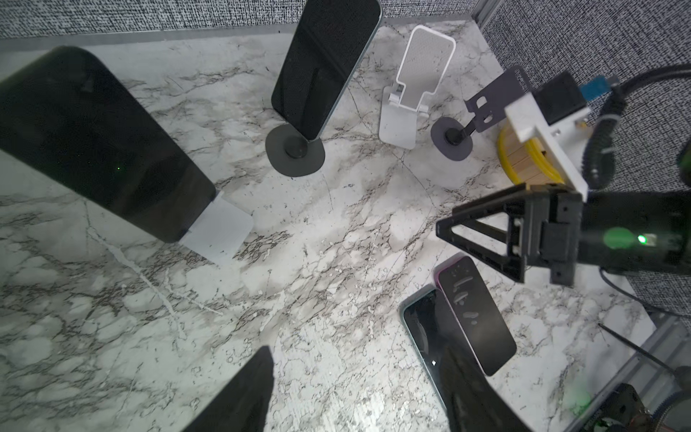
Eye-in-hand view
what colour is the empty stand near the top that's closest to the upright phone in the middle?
white

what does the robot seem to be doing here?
it looks like it's placing phones onto stands on the table.

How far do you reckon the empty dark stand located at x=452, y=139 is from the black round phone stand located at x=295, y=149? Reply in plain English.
Just about 28.0 centimetres.

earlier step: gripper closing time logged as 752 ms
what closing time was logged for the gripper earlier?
the gripper closing time was logged as 752 ms.

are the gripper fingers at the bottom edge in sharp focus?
no, they're blurry

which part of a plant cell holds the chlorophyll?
the chloroplasts

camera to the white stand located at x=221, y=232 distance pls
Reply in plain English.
Approximately 29.1 centimetres.

